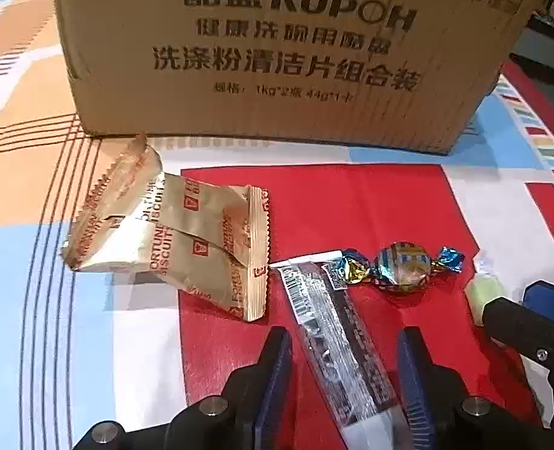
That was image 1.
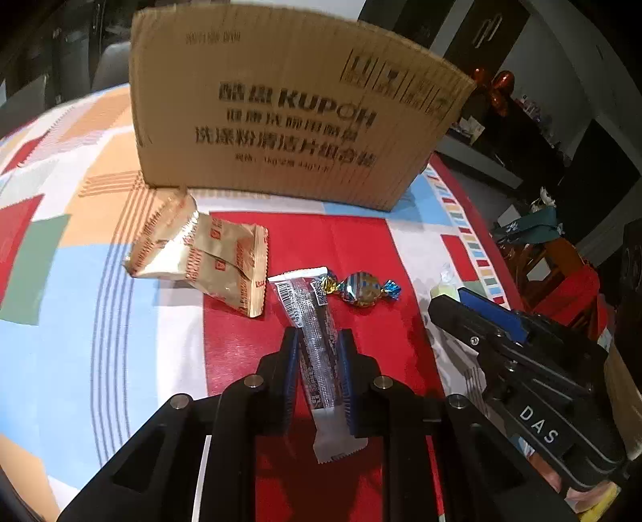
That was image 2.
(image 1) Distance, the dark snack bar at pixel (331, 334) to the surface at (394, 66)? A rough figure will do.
13 centimetres

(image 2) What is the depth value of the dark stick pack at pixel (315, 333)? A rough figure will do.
12 centimetres

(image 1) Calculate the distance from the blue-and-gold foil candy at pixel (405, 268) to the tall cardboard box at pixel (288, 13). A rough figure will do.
13 centimetres

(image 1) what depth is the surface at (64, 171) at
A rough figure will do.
19 centimetres

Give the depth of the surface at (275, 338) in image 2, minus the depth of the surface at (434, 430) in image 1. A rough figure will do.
8 centimetres

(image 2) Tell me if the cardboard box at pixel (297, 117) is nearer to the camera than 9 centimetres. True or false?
false

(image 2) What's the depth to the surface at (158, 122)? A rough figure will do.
12 centimetres

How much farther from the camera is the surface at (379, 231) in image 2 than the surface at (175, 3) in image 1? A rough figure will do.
8 centimetres

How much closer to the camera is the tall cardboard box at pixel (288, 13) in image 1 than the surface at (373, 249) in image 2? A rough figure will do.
6 centimetres

